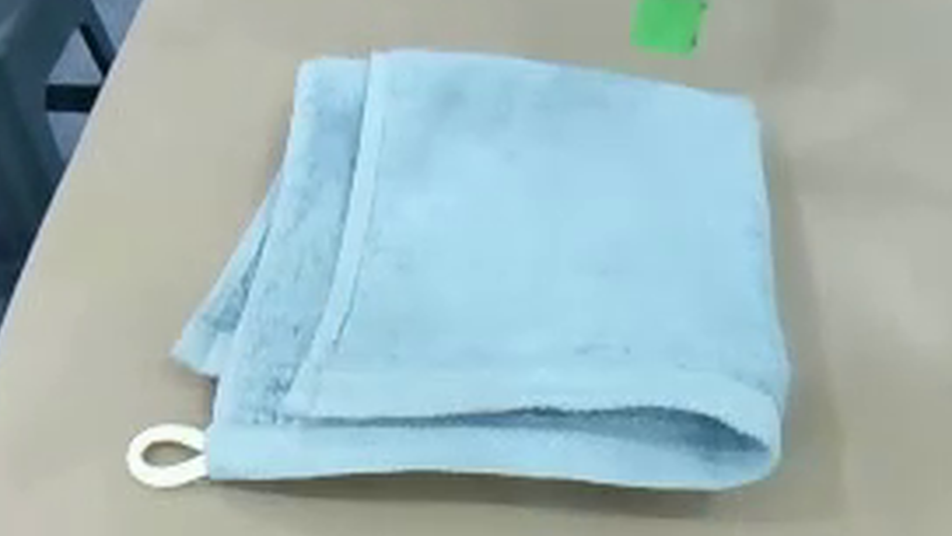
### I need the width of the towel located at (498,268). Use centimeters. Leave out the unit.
19.6

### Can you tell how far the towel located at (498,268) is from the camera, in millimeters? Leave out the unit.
455

